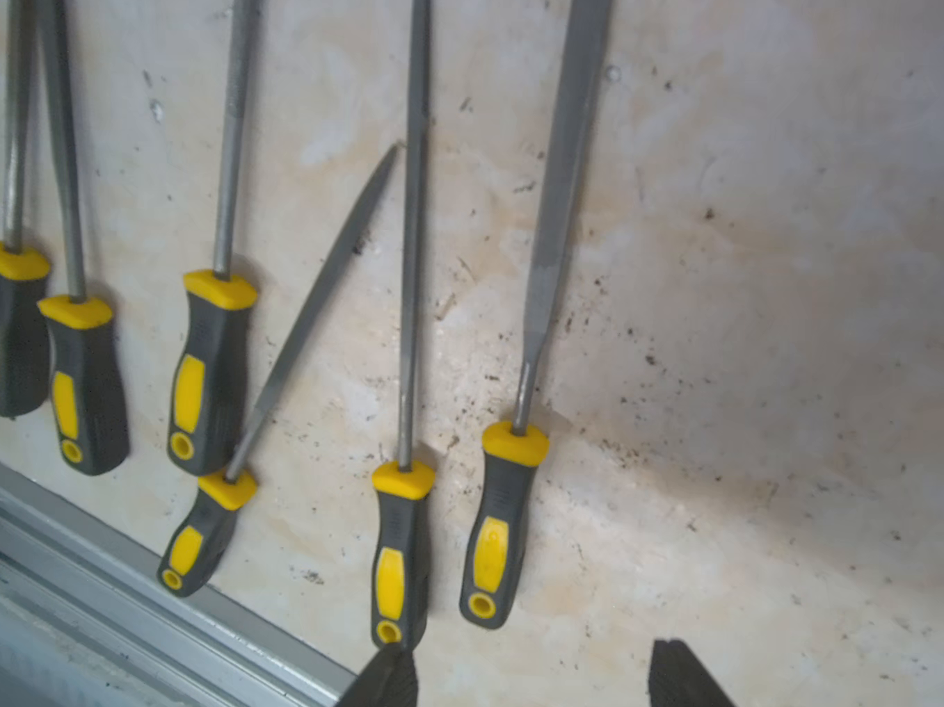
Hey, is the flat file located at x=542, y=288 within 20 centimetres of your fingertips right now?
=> yes
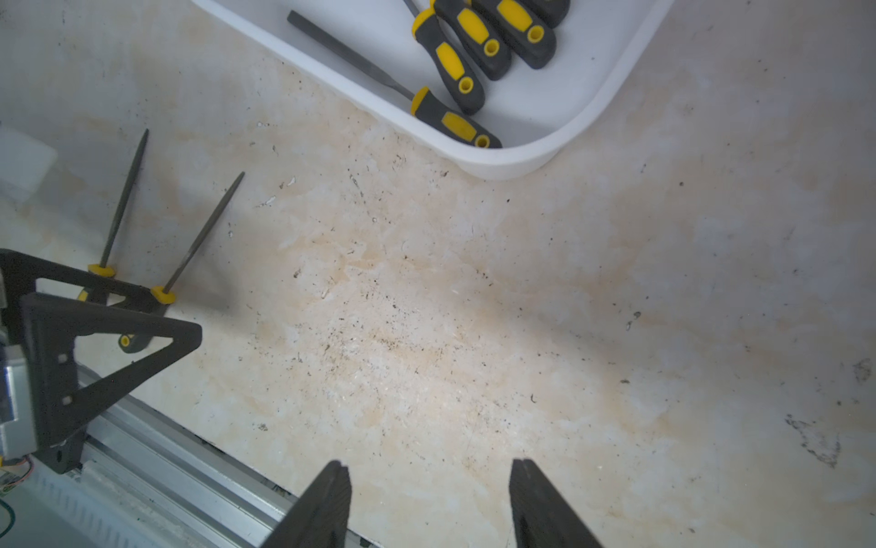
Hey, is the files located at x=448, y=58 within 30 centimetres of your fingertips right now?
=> yes
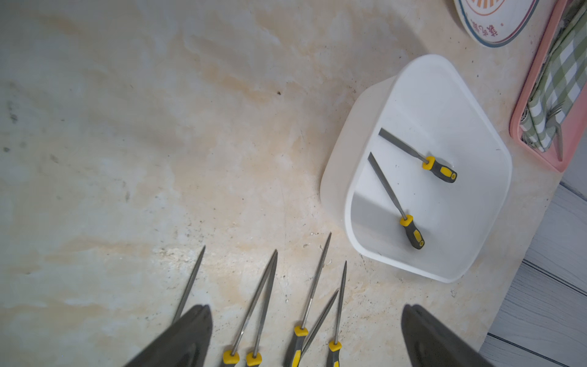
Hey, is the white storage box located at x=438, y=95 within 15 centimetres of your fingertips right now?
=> no
